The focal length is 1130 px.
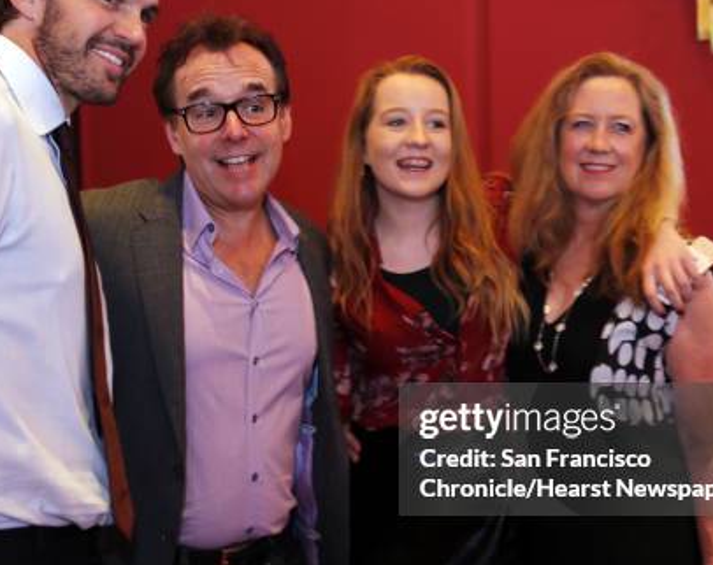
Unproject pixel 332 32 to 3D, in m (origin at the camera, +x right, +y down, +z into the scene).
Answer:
(-0.08, -0.88, 3.99)

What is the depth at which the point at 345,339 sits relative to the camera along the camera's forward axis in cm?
227

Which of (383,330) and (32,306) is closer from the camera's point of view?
(32,306)

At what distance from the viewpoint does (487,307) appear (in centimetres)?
221

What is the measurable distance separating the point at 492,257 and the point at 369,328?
0.29 metres

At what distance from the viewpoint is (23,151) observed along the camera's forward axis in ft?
4.72

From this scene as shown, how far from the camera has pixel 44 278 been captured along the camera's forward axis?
145cm

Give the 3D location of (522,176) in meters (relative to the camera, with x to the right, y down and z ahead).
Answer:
(0.35, -0.23, 2.43)

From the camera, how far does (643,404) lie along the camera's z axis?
2.14m

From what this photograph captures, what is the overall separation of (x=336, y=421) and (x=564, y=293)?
54 centimetres

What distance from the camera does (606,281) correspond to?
2.17 m

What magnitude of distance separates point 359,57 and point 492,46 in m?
0.52

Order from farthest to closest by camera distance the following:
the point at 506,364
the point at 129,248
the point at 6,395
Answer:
the point at 506,364, the point at 129,248, the point at 6,395

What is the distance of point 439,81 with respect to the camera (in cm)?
235

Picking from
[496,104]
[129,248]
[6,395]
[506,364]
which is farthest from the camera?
[496,104]

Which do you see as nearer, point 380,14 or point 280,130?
point 280,130

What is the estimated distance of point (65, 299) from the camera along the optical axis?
1.48 m

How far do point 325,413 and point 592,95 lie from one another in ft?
2.80

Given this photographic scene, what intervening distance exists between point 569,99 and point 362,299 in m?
0.60

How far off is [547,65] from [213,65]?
68.7 inches

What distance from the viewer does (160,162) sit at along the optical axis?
14.6 feet

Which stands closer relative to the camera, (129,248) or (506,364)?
(129,248)

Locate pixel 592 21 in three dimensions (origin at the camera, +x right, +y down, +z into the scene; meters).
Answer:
(0.71, -0.79, 3.46)
